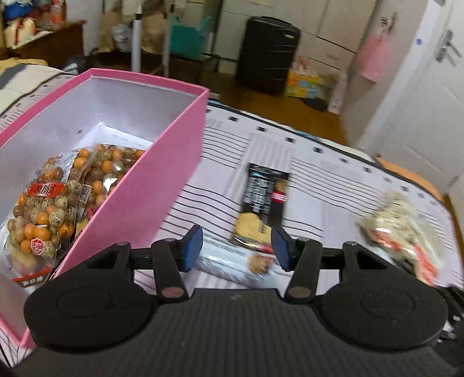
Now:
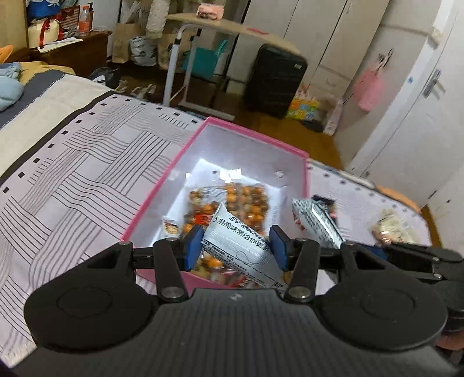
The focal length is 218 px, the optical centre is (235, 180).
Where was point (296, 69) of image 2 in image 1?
[287, 39]
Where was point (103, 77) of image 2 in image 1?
[75, 65]
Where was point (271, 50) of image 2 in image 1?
[258, 21]
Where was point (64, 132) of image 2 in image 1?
[4, 116]
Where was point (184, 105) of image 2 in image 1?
hidden
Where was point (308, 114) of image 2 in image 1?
[310, 92]
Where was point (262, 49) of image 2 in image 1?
[249, 21]
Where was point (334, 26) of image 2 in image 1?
out of view
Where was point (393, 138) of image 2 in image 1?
[405, 112]
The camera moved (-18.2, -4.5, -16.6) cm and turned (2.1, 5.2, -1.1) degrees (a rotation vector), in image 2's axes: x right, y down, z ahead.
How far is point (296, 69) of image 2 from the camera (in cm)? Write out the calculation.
Same point in image 1: (287, 39)
Lens distortion: too large to triangulate
Depth by eye ≈ 131.3 cm
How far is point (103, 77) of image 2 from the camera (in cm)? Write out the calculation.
Same point in image 1: (75, 65)
Lens distortion: too large to triangulate
Depth by eye ≈ 83.2 cm
